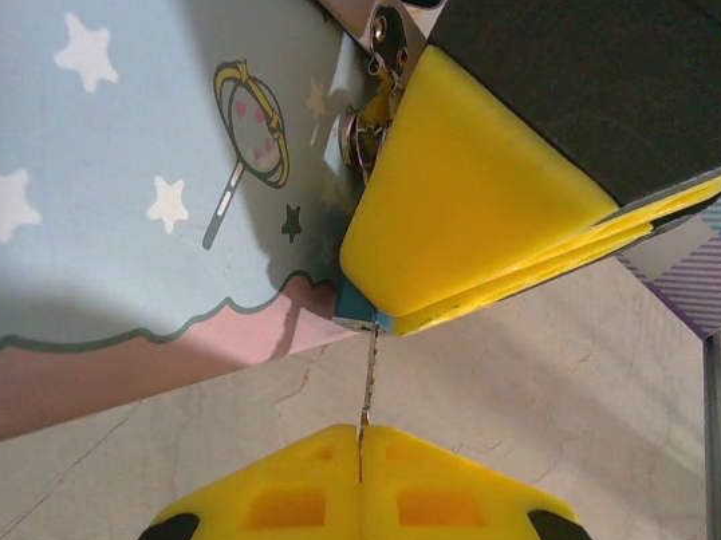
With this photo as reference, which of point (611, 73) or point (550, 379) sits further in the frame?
point (550, 379)

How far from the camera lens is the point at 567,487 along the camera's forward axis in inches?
11.39

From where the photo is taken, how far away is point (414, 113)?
0.080 m

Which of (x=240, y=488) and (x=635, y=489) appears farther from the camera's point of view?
(x=635, y=489)

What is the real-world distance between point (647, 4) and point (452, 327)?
0.877ft

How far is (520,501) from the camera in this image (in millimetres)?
66

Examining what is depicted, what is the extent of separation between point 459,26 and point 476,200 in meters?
0.025

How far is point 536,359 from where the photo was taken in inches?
14.02

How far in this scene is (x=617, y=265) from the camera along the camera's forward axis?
56.4 centimetres

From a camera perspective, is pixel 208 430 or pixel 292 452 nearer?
pixel 292 452

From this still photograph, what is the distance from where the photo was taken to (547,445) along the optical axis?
30.3 cm

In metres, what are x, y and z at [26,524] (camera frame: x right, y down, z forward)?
(-0.096, 0.073, 0.150)

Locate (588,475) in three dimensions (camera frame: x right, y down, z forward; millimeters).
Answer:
(132, 119, 306)

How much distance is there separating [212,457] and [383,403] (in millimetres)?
91

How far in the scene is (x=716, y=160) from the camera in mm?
69

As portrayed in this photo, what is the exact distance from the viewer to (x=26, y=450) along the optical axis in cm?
16.2

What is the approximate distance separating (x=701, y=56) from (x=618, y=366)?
1.298 ft
